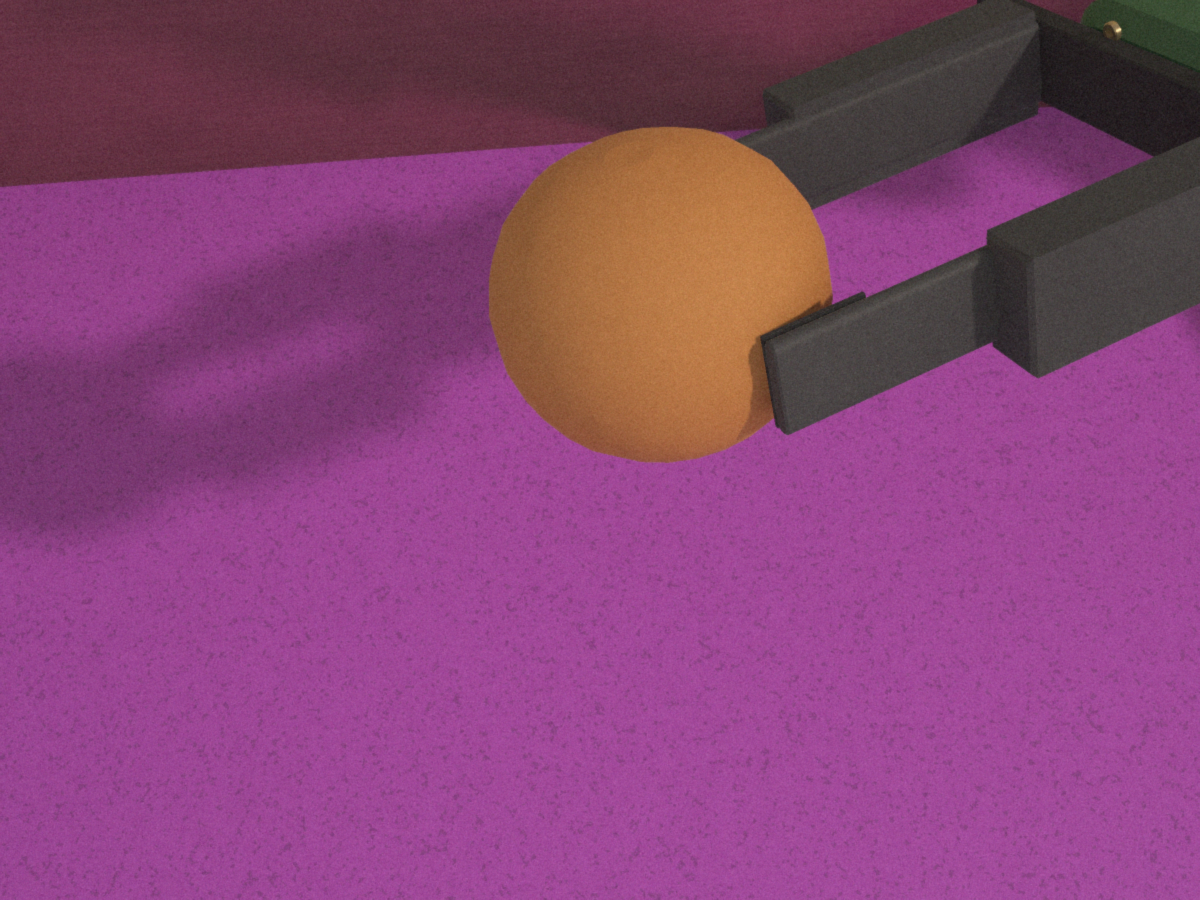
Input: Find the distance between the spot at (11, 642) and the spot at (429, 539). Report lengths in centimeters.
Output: 15.5 cm
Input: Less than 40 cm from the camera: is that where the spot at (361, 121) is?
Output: no
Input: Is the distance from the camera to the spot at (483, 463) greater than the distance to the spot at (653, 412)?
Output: yes
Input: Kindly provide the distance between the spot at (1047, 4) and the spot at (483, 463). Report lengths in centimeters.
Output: 29.6 cm
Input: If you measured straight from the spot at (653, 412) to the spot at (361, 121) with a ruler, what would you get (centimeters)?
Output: 38.6 cm
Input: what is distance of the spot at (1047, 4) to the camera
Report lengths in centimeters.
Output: 60.7 cm
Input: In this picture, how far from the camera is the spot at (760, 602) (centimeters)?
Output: 54.4 cm
